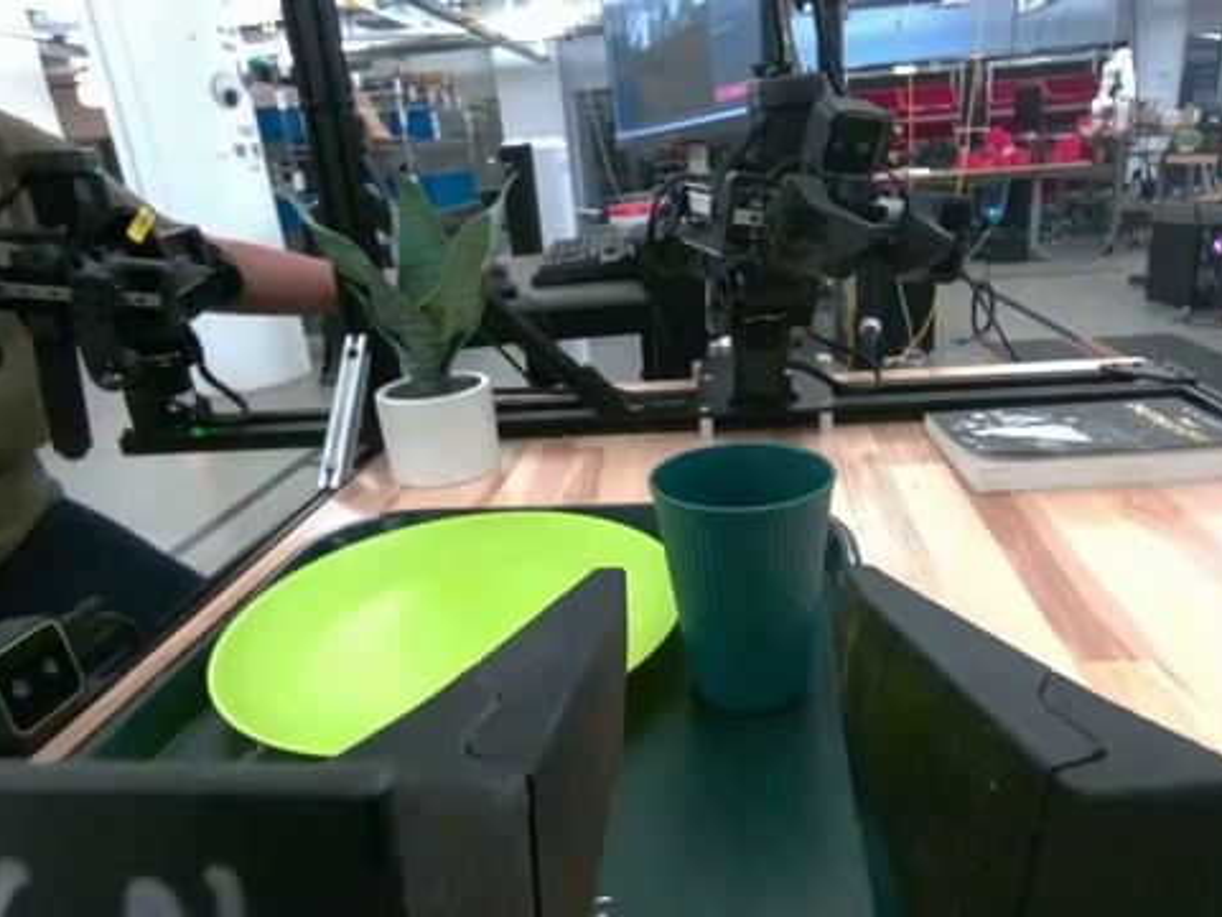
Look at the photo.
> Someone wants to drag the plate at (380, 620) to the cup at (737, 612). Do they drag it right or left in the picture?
right
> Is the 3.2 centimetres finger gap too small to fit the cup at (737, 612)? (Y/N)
Y
